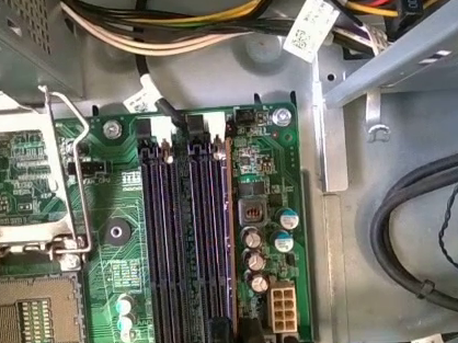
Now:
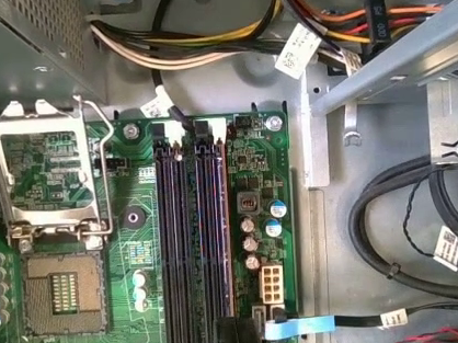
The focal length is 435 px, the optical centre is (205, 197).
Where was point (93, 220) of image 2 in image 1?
[68, 236]
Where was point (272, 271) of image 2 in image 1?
[283, 293]
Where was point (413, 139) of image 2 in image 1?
[443, 134]
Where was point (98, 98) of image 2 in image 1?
[70, 89]
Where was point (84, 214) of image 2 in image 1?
[58, 229]
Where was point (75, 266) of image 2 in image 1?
[47, 291]
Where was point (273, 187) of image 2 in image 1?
[282, 193]
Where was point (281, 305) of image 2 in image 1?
[294, 334]
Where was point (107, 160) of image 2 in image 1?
[83, 164]
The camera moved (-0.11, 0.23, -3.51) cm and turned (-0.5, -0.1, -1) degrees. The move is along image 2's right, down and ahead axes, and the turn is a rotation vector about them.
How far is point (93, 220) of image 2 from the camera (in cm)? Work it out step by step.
Same point in image 1: (68, 236)
Lens distortion: small
Corrected for the turn = (68, 236) rotated by (0.5, 0.1, 1) degrees = (68, 230)
Disparity in x = 68 - 93 = -25 px
Pixels from centre = 68 - 205 = -137 px
Depth = (focal length · move right - pixels from centre · move ahead) / disparity = (435 · (-0.11) - (-137) · (-3.51)) / (-25) = (-47.85 - 480.87) / (-25) = -528.72 / (-25) = 21.1 cm
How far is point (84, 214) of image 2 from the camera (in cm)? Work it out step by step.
Same point in image 1: (58, 229)
Lens distortion: small
Corrected for the turn = (58, 229) rotated by (0.5, 0.1, 1) degrees = (58, 223)
Disparity in x = 58 - 84 = -26 px
Pixels from centre = 58 - 205 = -147 px
Depth = (focal length · move right - pixels from centre · move ahead) / disparity = (435 · (-0.11) - (-147) · (-3.51)) / (-26) = (-47.85 - 515.97) / (-26) = -563.82 / (-26) = 21.7 cm
